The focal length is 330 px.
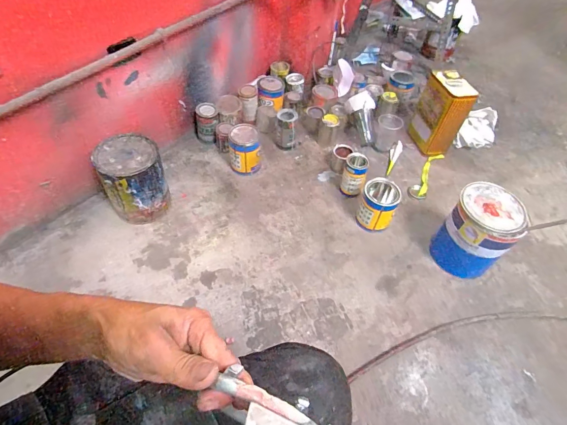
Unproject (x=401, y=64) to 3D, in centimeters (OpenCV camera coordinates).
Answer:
(52.9, -66.4, 149.7)

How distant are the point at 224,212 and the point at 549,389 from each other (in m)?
0.94

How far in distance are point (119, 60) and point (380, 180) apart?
0.76m

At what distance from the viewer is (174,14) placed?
89.6 centimetres

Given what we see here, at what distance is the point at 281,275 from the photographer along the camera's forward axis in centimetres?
90.8

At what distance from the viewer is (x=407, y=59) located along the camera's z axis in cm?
148.5

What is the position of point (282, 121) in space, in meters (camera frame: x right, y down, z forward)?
(-0.004, -0.304, 1.121)

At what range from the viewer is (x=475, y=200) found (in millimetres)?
825

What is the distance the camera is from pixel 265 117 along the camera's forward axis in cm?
124.0

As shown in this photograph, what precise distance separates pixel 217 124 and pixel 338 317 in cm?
74.5

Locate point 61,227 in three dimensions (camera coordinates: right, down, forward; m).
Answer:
(-0.621, 0.042, 0.937)

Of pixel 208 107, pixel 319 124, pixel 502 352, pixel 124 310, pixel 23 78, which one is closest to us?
pixel 124 310

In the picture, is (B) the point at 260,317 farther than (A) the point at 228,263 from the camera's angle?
No

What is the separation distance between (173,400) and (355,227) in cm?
75.9

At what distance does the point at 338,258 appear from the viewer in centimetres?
94.6

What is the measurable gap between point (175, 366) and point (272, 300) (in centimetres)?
61.8

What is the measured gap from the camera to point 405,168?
124.3 centimetres

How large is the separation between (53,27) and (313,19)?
85.5cm

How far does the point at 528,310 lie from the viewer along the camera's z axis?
87.8 centimetres

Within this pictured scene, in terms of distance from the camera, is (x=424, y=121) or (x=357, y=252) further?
(x=424, y=121)

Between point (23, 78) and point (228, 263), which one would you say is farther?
point (228, 263)

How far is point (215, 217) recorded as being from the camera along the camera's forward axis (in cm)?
101.3

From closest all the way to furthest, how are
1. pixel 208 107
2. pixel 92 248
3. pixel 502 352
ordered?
pixel 502 352, pixel 92 248, pixel 208 107
